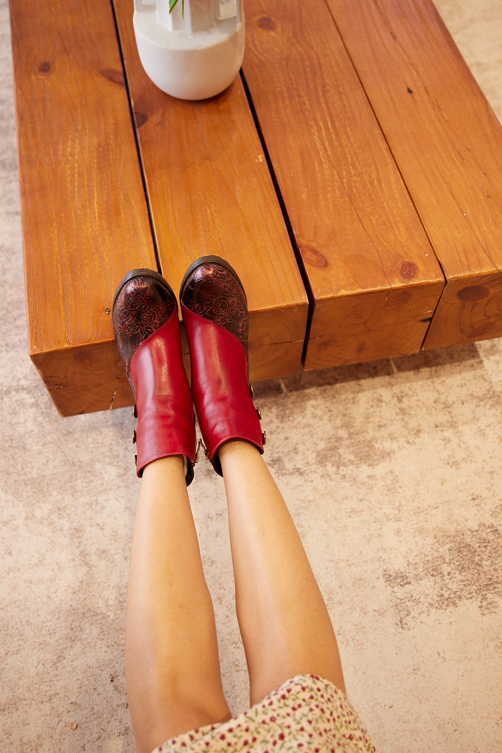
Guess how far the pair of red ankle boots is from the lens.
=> The depth of the pair of red ankle boots is 1.015 meters.
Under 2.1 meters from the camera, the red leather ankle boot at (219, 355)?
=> yep
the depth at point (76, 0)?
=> The photo places point (76, 0) at a depth of 1.307 meters.
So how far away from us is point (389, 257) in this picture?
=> Point (389, 257) sits 1.059 meters from the camera.
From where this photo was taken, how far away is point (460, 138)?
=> Point (460, 138) is at a depth of 1.153 meters.
